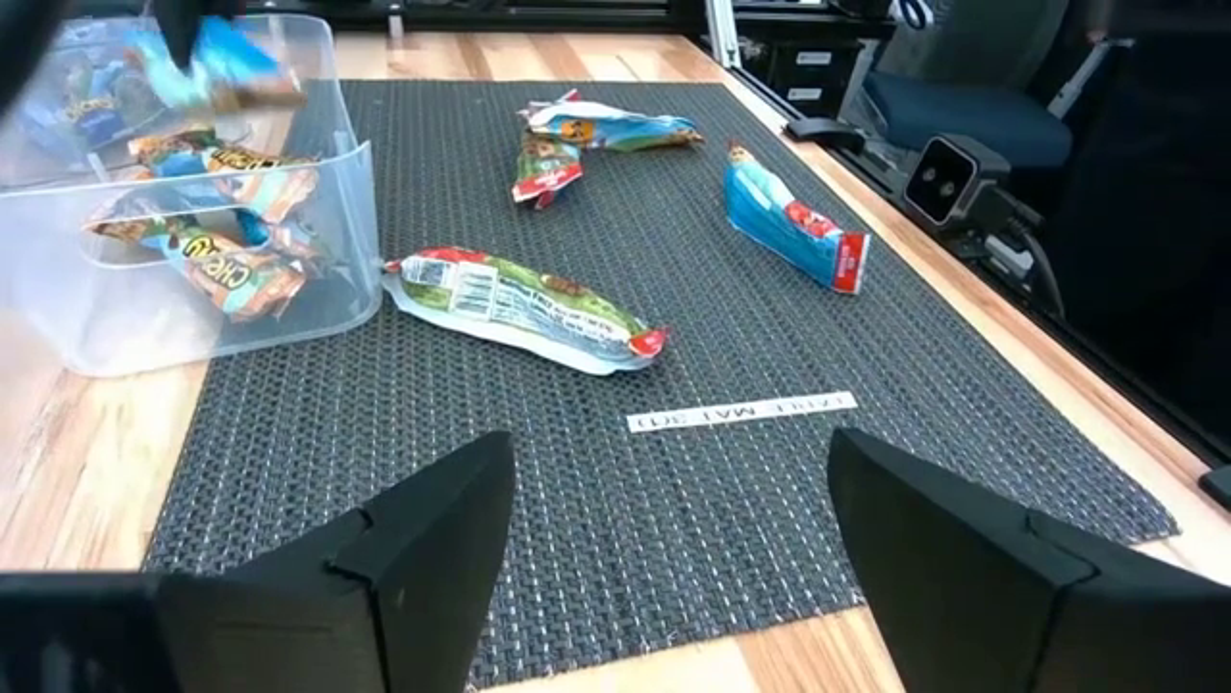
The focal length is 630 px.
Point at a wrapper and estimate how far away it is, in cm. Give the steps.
Pixel: (472, 291)
Endpoints: (386, 265), (659, 352)
Apparent span = sqrt((659 - 386)^2 + (352 - 265)^2) = 287 px
True span: about 13.1 cm
Distance = focal length * true span / apparent span = 630 * 13.1 / 287 = 28.8 cm
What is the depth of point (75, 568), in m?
0.189
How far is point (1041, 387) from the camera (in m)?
0.300
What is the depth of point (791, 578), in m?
0.210
